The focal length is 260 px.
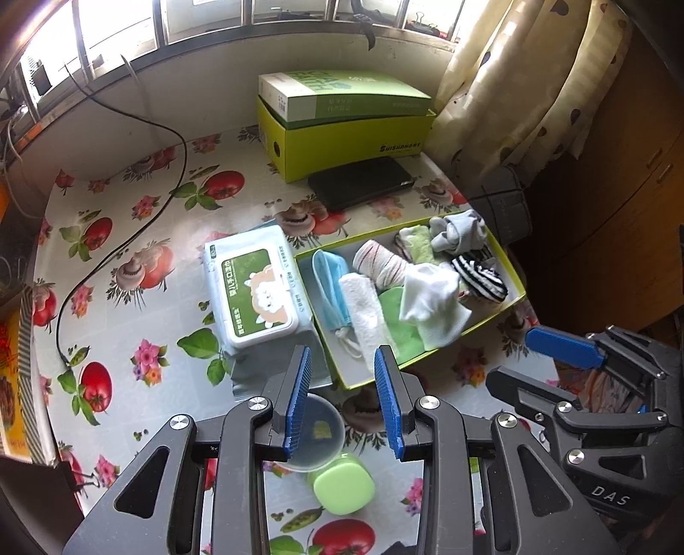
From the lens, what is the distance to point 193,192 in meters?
0.349

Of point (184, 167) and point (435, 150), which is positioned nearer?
point (184, 167)

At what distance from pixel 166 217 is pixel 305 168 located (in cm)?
22.5

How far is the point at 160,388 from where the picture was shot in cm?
23.1

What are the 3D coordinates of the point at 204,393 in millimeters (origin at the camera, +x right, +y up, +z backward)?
(-146, -115, -239)

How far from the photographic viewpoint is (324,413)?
0.199m

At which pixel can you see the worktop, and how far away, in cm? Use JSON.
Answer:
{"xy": [141, 265], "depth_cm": 28.7}

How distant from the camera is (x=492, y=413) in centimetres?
26.4

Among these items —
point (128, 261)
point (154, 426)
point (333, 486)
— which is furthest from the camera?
point (128, 261)

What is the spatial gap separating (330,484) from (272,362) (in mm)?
120

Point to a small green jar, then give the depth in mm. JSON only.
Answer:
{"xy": [342, 487], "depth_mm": 169}

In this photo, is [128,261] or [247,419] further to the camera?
[128,261]

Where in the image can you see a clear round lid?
[319, 431]

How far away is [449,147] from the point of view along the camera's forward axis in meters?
0.427

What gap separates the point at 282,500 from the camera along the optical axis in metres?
0.202

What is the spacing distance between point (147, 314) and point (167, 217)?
0.154 metres

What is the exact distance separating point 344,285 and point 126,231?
0.354 metres

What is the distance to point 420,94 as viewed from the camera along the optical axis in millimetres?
328

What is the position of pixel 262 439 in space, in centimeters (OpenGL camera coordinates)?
(-2.3, -4.6, -6.7)

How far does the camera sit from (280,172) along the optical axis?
14.73 inches
